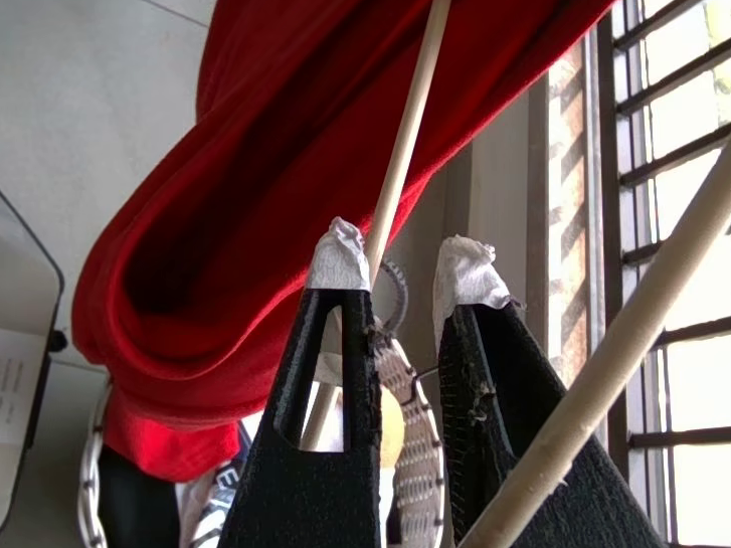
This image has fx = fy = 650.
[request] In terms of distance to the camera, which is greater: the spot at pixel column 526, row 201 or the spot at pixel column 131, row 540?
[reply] the spot at pixel column 526, row 201
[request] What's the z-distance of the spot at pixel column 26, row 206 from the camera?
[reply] 88.6 centimeters
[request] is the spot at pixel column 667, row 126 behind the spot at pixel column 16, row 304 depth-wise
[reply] yes
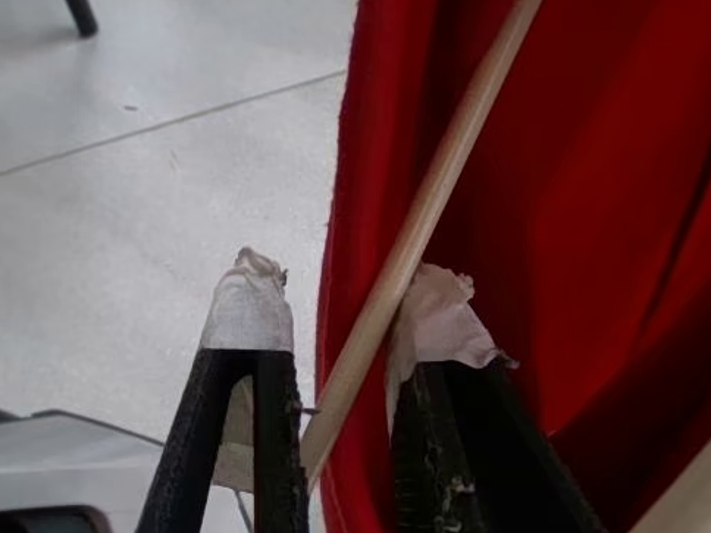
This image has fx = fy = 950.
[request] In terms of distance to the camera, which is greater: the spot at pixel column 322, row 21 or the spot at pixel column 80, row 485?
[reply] the spot at pixel column 322, row 21
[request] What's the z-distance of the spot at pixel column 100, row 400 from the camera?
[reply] 99.2 centimeters
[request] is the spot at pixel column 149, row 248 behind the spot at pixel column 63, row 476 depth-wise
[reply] yes
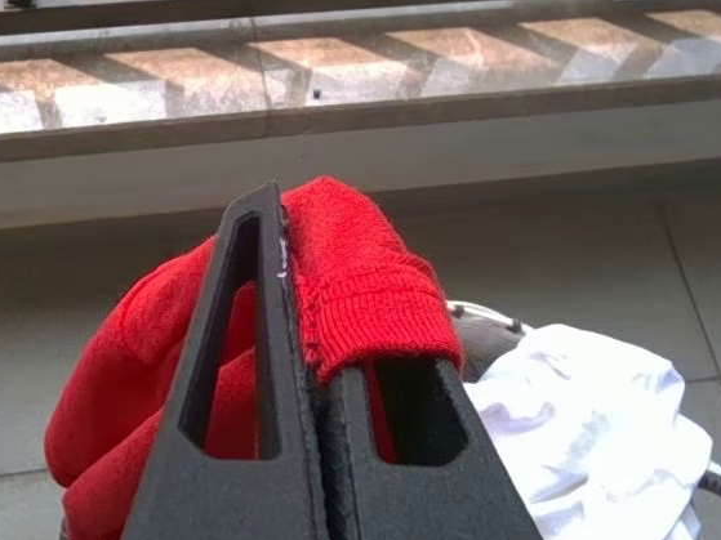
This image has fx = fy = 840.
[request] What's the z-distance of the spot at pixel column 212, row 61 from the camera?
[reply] 78.0 centimeters
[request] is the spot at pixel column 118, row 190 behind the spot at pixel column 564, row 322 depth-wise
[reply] no
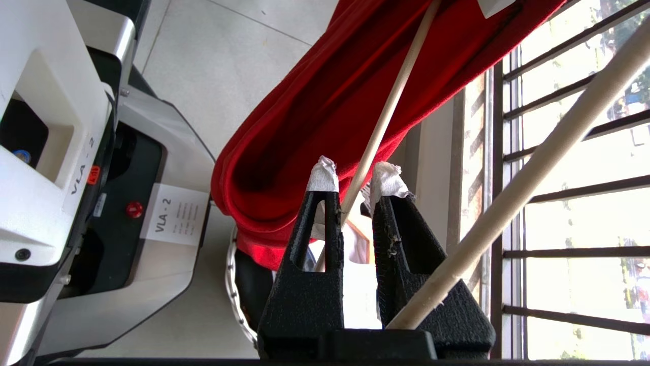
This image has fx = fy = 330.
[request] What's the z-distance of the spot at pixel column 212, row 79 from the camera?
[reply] 96.4 centimeters
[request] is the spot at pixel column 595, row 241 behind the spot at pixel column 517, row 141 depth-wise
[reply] no
